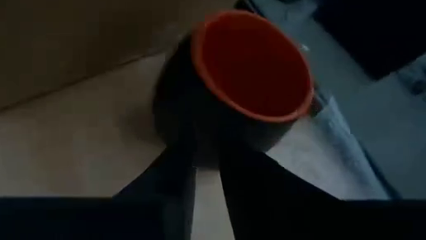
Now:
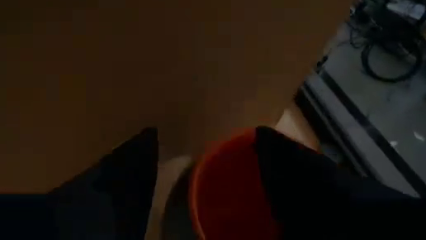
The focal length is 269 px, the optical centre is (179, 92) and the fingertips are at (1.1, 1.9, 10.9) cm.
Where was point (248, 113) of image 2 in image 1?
[204, 8]
